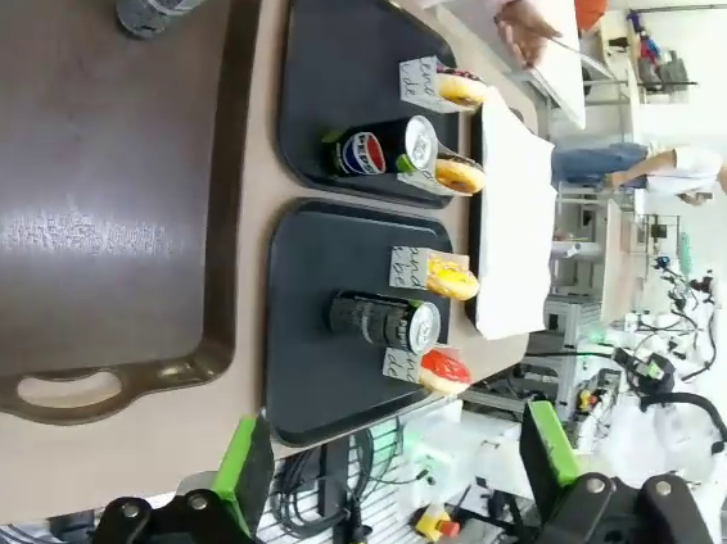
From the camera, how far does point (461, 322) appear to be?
29.48 inches

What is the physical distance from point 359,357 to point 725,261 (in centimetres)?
411.3

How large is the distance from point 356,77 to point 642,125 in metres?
3.98

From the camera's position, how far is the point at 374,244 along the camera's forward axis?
55.7cm

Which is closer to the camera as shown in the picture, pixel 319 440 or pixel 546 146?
pixel 319 440

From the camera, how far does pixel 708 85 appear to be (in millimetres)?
3047

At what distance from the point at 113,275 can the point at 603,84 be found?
3895mm

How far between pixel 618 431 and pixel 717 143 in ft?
8.88

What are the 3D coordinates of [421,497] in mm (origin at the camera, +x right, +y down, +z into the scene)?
(132, 507, 961)

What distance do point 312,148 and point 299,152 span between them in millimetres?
19

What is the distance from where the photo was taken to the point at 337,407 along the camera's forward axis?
0.53 meters

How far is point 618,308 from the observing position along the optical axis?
237.4 cm

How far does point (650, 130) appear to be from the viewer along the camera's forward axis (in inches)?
134.61

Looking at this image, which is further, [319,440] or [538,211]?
[538,211]

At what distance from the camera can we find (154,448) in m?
0.35

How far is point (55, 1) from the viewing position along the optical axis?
0.25 meters

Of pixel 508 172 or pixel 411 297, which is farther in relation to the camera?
pixel 508 172

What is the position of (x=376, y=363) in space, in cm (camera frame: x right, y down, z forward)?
(1.7, 11.5, 57.9)

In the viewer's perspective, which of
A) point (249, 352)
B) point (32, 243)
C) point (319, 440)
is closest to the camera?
point (32, 243)

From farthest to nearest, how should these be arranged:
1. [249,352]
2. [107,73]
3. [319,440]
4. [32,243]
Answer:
[319,440]
[249,352]
[107,73]
[32,243]

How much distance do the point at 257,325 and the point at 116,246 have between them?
0.16 meters

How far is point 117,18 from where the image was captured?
29.1 cm

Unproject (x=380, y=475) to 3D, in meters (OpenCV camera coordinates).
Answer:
(0.035, 0.404, 0.868)
